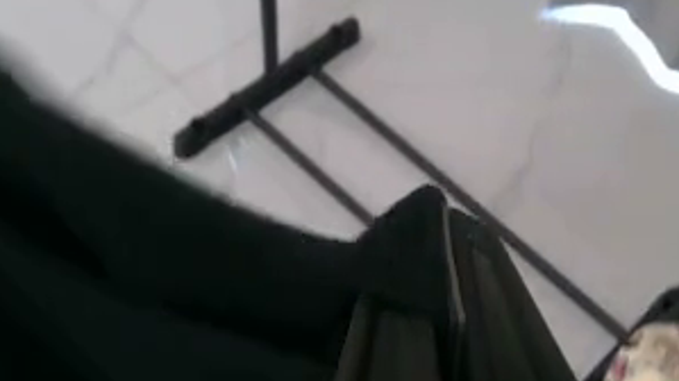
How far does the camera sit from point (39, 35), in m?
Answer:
~1.329 m
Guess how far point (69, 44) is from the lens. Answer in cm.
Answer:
~132.4 cm
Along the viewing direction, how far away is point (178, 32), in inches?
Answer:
~53.2 in
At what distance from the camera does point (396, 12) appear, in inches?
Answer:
~55.2 in
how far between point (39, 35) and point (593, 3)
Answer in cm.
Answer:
~100.9 cm
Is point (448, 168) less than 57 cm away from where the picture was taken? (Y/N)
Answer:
N
